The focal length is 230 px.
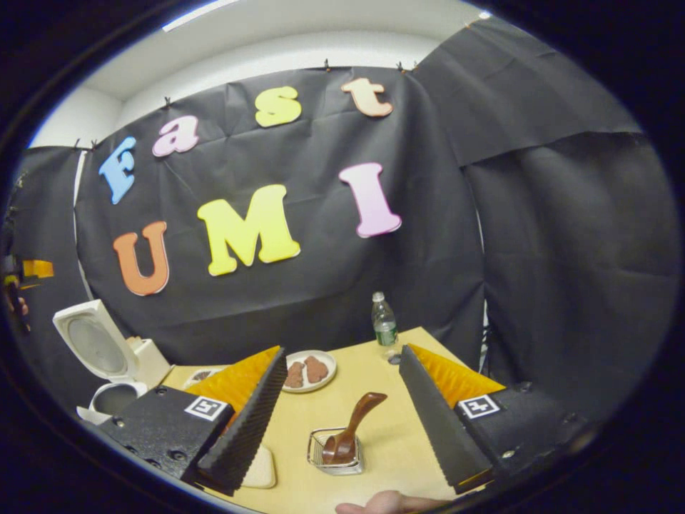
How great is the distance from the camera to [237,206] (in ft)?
2.613

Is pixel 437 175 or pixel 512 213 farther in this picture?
pixel 437 175

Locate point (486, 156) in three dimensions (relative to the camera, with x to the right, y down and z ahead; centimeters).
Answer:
(56.7, -45.0, 68.9)

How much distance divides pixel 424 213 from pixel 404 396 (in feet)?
2.449

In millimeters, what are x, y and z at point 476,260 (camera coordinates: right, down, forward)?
(580, 13, 876)

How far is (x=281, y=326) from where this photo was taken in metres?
0.800

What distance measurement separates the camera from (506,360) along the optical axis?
0.761 metres

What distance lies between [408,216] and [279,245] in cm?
51.2

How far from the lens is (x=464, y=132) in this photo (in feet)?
2.413

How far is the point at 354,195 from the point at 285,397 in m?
0.795

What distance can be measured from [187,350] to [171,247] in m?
0.490

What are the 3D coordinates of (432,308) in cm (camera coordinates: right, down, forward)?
(38.0, 24.5, 89.1)

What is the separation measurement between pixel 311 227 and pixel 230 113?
73.2 centimetres

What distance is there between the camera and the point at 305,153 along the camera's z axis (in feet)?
2.722

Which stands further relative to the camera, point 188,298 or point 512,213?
point 188,298

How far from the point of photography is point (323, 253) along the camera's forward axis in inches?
32.63

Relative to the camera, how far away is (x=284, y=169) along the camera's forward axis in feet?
2.699

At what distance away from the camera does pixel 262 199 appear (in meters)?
0.812

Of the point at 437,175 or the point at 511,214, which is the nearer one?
the point at 511,214

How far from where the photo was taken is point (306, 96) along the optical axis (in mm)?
807

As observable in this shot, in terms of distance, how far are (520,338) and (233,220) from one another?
1274 millimetres
